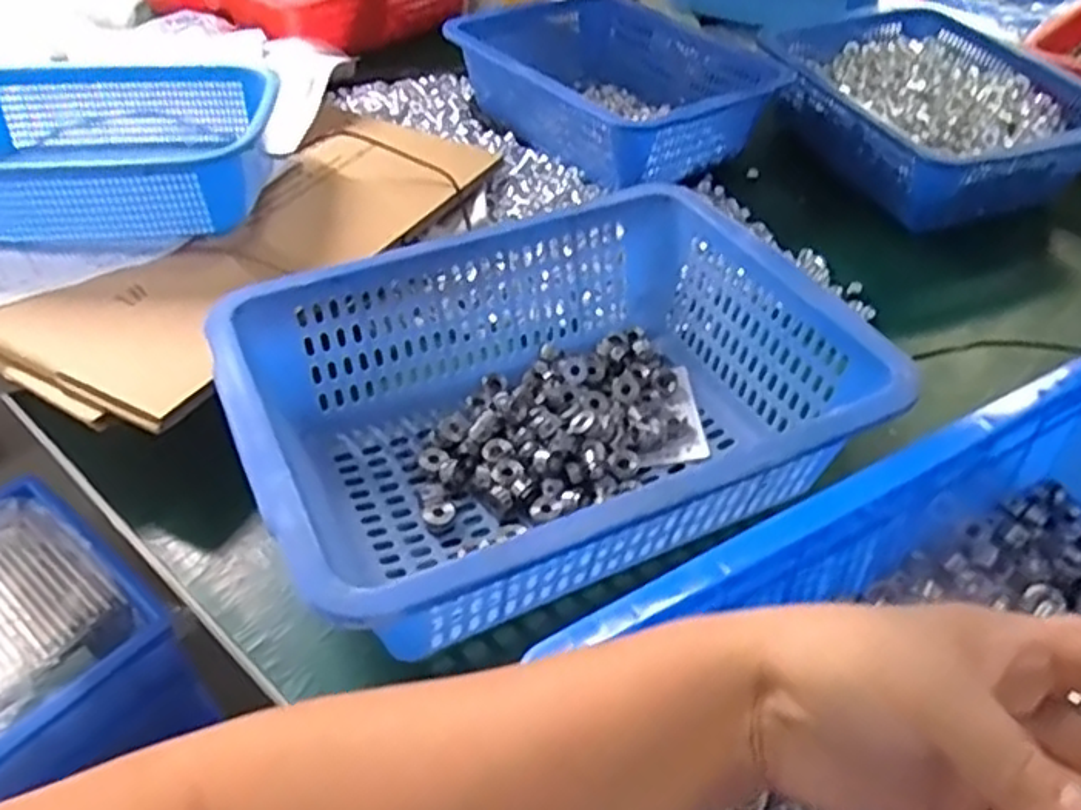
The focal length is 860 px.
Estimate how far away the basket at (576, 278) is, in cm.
54.3
